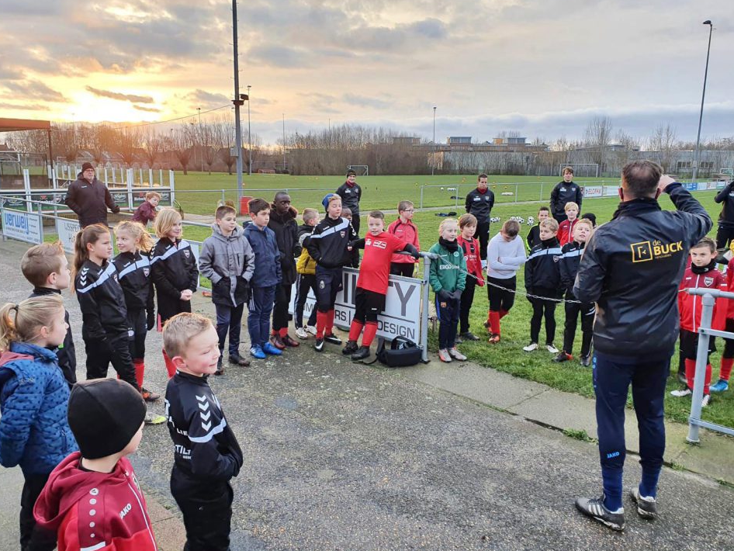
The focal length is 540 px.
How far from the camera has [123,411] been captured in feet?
6.42

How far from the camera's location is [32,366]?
106 inches

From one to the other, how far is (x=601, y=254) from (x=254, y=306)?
4259mm

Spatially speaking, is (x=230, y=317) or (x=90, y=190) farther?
(x=90, y=190)

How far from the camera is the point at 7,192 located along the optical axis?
1982cm

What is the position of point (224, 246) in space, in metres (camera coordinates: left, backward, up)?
(1.55, -5.94, 0.32)

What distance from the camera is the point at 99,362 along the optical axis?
445 centimetres

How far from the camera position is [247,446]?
14.4 feet

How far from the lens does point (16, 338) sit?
9.06 feet

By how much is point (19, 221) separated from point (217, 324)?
12.1 meters

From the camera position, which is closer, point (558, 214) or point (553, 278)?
point (553, 278)

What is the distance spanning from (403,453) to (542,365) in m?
2.63

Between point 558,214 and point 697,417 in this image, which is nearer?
point 697,417

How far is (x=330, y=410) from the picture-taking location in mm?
5065

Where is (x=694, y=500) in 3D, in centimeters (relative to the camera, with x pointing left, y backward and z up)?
(-219, -361, -151)

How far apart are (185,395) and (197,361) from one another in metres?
0.16

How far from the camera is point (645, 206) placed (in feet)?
10.2

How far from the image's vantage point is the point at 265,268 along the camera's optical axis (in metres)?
6.36

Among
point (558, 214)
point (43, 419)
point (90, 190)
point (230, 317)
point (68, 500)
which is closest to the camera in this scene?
point (68, 500)

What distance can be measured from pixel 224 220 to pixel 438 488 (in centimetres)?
356

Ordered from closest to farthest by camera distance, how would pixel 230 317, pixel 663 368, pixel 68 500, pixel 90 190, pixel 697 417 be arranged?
pixel 68 500 → pixel 663 368 → pixel 697 417 → pixel 230 317 → pixel 90 190

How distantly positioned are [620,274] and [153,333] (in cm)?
624

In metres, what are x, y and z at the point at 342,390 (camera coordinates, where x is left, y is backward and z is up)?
(0.25, -5.52, -1.17)
